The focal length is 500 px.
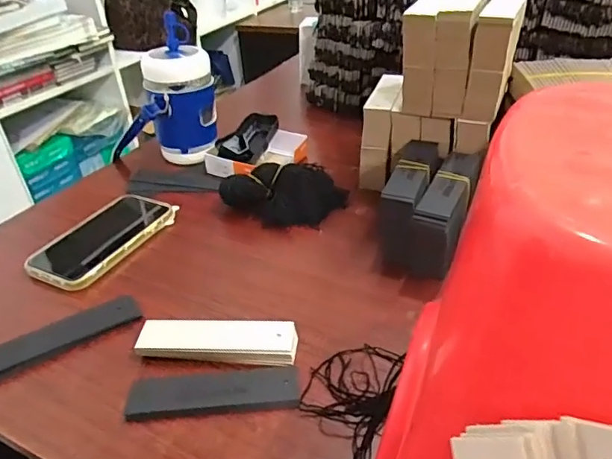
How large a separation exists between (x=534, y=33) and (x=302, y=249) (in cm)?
42.9

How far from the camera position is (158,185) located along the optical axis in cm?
70.0

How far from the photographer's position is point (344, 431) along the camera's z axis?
35.0cm

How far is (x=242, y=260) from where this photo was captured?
1.775ft

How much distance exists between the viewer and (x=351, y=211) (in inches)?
23.05

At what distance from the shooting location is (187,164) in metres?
0.723

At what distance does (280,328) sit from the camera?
41.4cm

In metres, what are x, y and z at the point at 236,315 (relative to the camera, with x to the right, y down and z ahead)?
(-0.065, 0.080, 0.469)

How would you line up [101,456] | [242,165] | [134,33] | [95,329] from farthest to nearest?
[134,33] > [242,165] > [95,329] > [101,456]

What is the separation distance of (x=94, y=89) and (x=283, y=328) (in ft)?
5.259

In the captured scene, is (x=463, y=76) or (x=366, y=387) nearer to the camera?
(x=366, y=387)

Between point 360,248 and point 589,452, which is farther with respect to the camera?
point 360,248

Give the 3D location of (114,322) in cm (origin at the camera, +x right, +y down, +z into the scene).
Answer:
(-17.1, 8.3, 44.9)

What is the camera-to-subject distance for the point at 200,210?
0.599 m

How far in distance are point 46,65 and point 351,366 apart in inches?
57.23

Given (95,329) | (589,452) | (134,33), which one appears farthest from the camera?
(134,33)

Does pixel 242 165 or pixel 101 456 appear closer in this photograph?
pixel 101 456

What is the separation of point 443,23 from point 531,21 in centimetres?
24.1

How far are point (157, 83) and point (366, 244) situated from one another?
36.2 centimetres

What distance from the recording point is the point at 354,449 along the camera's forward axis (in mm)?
336

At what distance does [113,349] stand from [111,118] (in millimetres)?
1443

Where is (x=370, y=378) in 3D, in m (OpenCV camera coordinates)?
(0.049, 0.114, 0.384)

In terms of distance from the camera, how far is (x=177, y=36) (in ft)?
2.150
